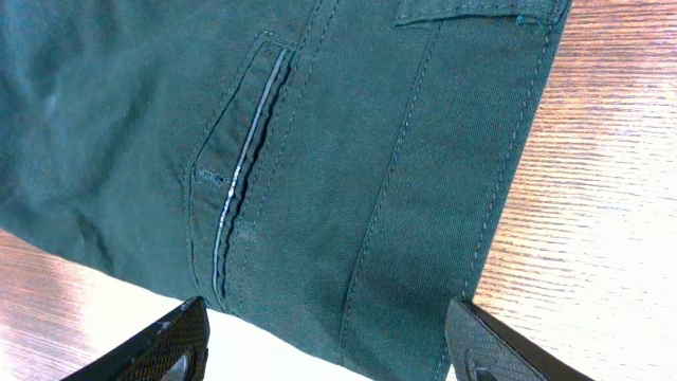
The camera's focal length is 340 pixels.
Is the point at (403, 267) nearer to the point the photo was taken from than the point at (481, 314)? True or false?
false
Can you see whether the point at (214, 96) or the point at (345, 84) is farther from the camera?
point at (214, 96)
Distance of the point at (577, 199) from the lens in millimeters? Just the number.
135
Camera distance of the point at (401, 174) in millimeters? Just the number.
118
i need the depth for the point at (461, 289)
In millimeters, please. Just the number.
109
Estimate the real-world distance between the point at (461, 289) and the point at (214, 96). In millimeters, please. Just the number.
124
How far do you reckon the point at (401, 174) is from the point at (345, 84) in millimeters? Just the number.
39
